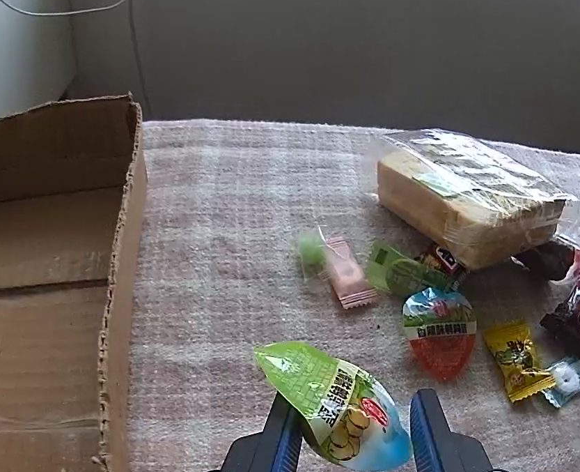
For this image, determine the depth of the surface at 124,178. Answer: Around 26.4cm
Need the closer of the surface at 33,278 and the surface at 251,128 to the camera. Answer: The surface at 33,278
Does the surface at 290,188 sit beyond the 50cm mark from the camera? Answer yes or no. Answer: No
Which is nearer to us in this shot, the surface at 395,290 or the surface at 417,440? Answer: The surface at 417,440
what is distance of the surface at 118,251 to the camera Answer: Around 15.5cm
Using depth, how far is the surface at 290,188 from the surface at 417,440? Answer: Around 20.6cm
